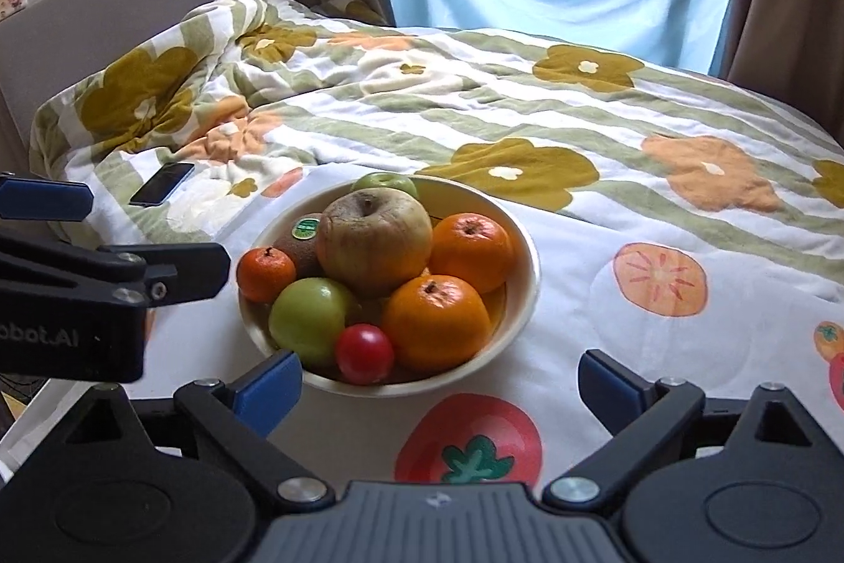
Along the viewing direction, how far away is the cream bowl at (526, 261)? 30.3 cm.
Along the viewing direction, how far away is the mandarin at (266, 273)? 27.2 cm.
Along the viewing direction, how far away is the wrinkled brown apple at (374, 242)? 26.3 cm.
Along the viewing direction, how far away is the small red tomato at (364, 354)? 23.4 cm.
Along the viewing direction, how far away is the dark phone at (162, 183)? 77.2 cm.
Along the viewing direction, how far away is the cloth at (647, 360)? 27.9 cm.
